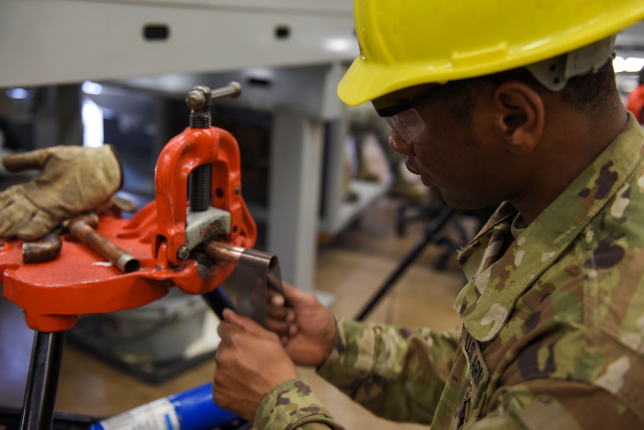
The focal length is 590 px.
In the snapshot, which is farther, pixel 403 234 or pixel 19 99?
pixel 403 234

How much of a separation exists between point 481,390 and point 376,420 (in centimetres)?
123

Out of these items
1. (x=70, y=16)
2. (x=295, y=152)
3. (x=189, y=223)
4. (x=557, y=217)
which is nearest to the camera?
(x=557, y=217)

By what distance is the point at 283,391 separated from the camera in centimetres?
75

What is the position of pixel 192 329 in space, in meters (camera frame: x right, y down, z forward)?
(-0.43, 0.38, 1.97)

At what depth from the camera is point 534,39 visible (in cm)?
58

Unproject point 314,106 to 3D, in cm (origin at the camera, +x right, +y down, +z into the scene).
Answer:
(-3, -38, 205)

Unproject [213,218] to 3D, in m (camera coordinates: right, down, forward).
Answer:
(-0.15, 0.00, 0.81)

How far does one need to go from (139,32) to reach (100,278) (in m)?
0.59

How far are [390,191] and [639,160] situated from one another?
3.44 meters

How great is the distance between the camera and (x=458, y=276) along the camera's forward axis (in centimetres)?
296

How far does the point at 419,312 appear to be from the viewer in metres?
2.50

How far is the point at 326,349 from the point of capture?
942 millimetres

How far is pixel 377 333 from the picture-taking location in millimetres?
958

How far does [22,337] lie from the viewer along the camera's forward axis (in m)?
2.04

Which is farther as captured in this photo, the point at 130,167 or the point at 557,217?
the point at 130,167

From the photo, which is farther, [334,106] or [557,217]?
[334,106]

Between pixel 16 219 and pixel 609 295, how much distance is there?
2.42 ft

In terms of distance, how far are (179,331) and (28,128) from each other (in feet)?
7.48

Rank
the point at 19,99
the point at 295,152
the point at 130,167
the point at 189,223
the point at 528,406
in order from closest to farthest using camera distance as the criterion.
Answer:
the point at 528,406, the point at 189,223, the point at 295,152, the point at 19,99, the point at 130,167

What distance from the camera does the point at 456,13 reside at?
0.60m

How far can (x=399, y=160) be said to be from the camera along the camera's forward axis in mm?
3947

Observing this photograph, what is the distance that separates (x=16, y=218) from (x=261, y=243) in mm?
2206
